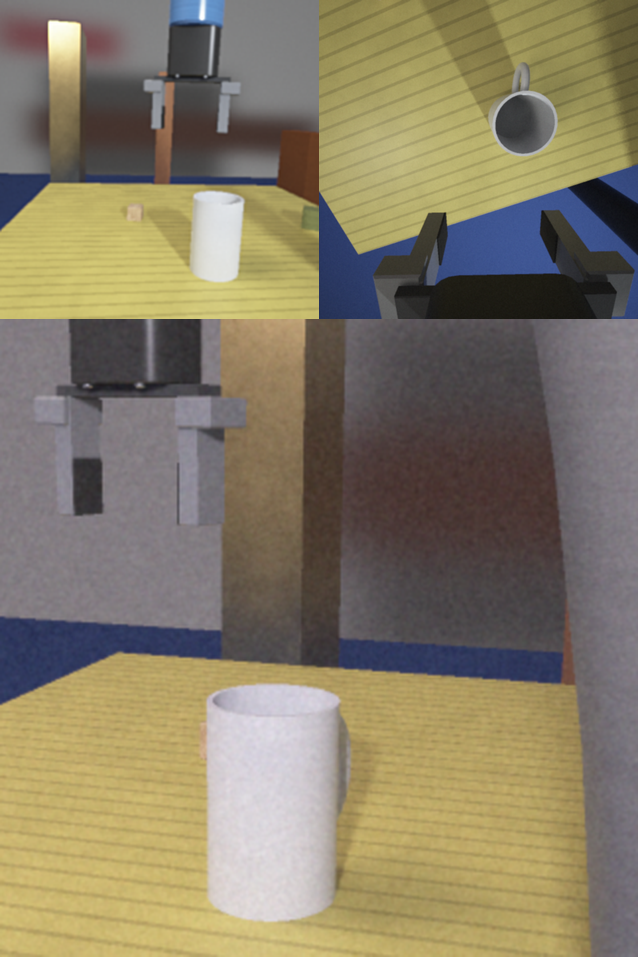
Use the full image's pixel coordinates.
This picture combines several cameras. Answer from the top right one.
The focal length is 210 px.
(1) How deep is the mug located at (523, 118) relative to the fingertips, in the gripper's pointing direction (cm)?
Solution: 21.0cm.
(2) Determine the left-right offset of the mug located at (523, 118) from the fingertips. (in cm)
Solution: 6.3cm right.
